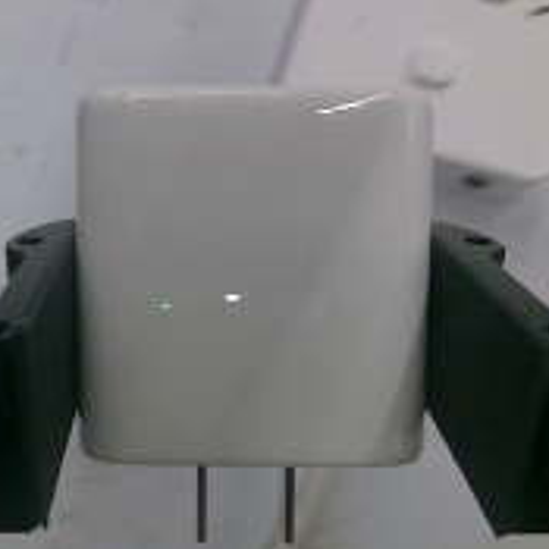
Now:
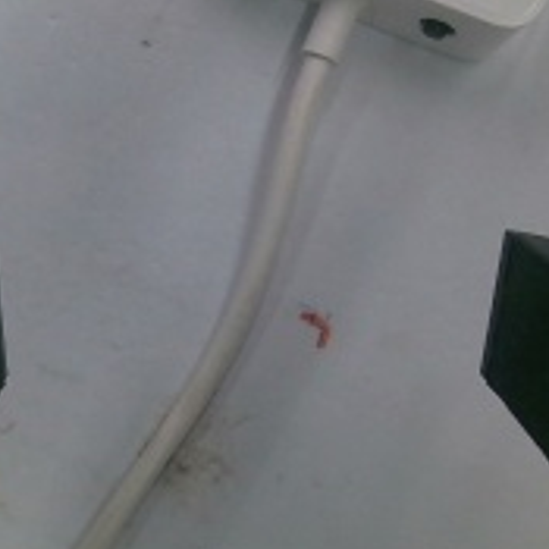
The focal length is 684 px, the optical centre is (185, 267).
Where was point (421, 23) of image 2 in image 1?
[462, 180]
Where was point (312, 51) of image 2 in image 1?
hidden
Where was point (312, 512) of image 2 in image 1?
out of view
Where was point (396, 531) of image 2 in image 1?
out of view
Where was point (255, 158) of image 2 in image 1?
hidden
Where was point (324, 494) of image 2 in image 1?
out of view
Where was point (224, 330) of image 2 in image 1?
hidden
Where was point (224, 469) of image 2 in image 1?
out of view
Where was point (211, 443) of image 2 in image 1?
[327, 542]
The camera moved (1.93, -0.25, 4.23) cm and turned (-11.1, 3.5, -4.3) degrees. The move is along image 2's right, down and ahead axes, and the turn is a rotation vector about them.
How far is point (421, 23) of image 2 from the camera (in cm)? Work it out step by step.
In image 1: (462, 180)
Lens distortion: small
Without the rotation = (462, 180) rotated by (11.1, -3.5, 4.3) degrees = (436, 64)
Shift in y = 64 - 23 = 41 px
Pixels from centre = 64 - 267 = -203 px
Depth = (focal length * move down - pixels from centre * move ahead) / shift = (684 * (-0.25) - (-203) * 4.23) / 41 = (-171 - (-858.69)) / 41 = 687.69 / 41 = 16.8 cm
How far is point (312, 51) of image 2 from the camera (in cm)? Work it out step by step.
In image 1: hidden, so can't triangulate
Depth by eye ≈ 17.3 cm
